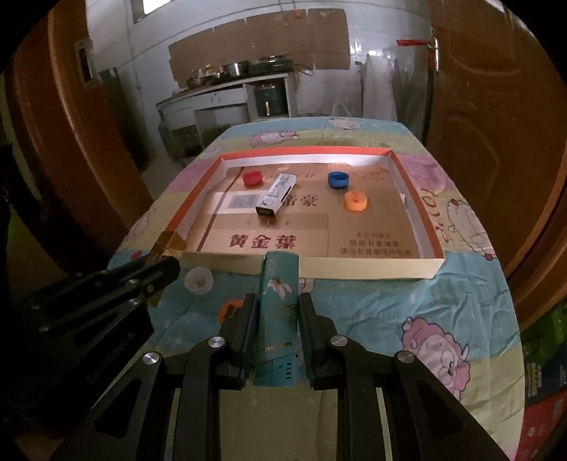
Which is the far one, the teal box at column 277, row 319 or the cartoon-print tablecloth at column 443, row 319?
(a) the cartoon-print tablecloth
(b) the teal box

a

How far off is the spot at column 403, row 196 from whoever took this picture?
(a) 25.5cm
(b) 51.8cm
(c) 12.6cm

a

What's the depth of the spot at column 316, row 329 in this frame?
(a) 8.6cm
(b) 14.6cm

a

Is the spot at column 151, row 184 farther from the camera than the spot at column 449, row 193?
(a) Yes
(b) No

a

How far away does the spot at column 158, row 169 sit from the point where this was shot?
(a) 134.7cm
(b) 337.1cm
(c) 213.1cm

c

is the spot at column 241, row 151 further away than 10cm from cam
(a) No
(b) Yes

b

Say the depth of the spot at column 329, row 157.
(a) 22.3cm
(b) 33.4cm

b

